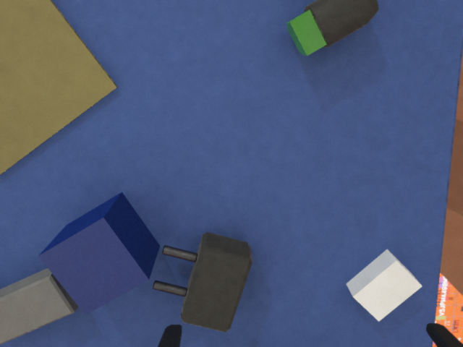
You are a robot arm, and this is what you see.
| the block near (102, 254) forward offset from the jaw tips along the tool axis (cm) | 4.7 |
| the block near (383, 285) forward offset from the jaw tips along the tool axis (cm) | 6.7 |
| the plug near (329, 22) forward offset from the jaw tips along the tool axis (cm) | 5.9 |
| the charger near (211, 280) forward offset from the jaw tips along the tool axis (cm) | 5.8 |
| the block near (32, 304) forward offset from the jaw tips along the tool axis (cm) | 6.5 |
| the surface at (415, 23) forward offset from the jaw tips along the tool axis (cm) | 7.9 |
